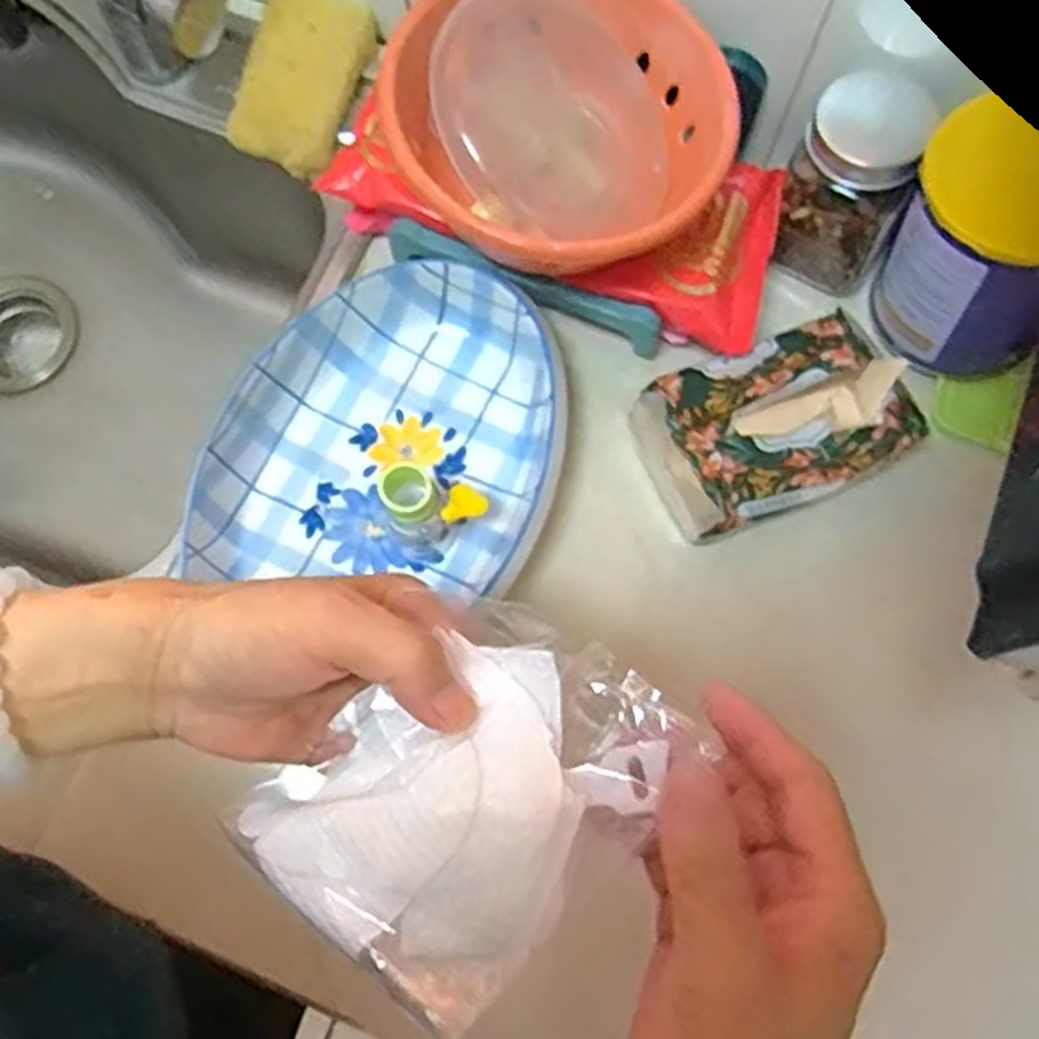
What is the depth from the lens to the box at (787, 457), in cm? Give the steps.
Opposite edges: (644, 468), (902, 369)
Real size across the line of sight ~ 15.3 cm
Apparent size = sqrt((902 - 644)**2 + (468 - 369)**2) = 276 px
Focal length ~ 880 px
Depth = focal length * real size / apparent size = 880 * 15.3 / 276 = 48.8 cm
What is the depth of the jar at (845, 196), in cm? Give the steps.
Opposite edges: (901, 75), (801, 280)
Real size across the line of sight ~ 13.1 cm
Apparent size = sqrt((901 - 801)**2 + (280 - 75)**2) = 228 px
Depth = focal length * real size / apparent size = 880 * 13.1 / 228 = 50.6 cm
